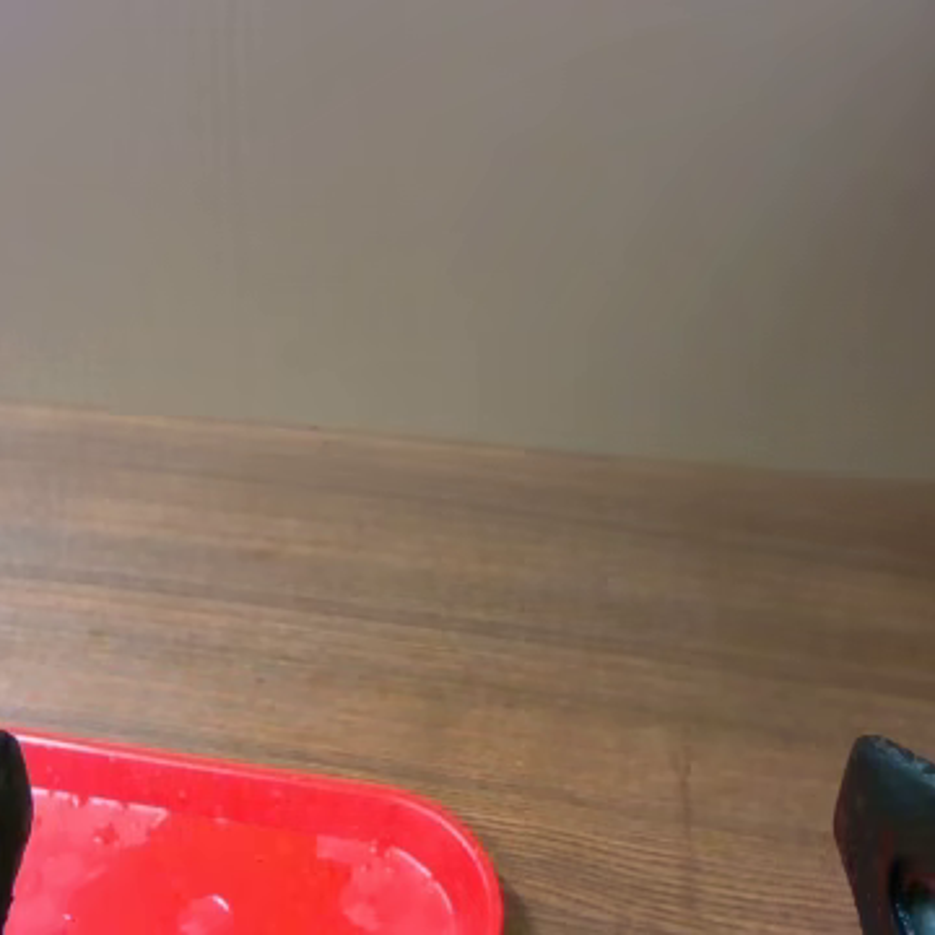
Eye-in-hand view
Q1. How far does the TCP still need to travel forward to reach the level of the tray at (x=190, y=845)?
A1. 143 mm.

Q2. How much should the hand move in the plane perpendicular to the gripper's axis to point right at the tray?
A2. Left by 87 mm and down by 176 mm.

